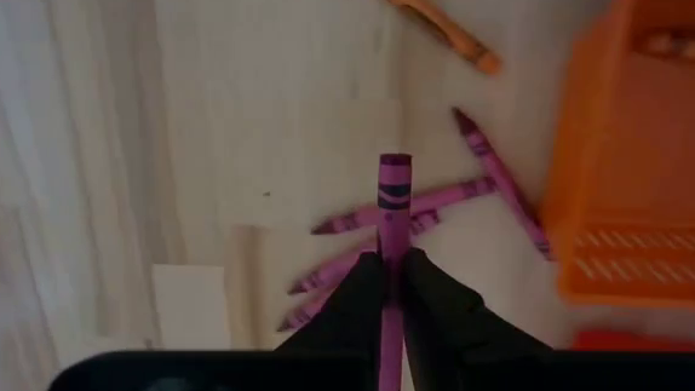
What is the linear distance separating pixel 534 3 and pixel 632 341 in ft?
0.609

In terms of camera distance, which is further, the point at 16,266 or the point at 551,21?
the point at 16,266

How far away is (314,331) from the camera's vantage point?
2.46 inches

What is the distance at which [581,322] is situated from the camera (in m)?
0.209

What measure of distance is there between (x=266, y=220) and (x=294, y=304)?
0.051 m

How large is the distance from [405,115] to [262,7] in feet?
0.263

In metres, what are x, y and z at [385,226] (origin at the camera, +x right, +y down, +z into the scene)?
(0.010, 0.008, 0.097)

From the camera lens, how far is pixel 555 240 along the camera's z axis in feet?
0.526

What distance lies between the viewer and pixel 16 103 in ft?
0.656

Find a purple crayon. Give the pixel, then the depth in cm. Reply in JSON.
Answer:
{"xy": [394, 195], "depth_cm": 9.4}

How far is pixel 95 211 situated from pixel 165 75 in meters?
0.085

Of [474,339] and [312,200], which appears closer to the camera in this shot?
[474,339]

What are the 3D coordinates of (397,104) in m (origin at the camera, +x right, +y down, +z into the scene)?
(0.024, -0.042, 0.184)

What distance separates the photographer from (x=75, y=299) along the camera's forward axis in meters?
0.232

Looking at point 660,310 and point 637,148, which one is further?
point 660,310

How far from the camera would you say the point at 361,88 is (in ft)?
0.602

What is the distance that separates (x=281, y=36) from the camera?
18.0cm

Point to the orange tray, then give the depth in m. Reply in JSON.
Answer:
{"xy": [650, 165], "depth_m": 0.180}

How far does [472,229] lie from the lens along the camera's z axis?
0.199 meters
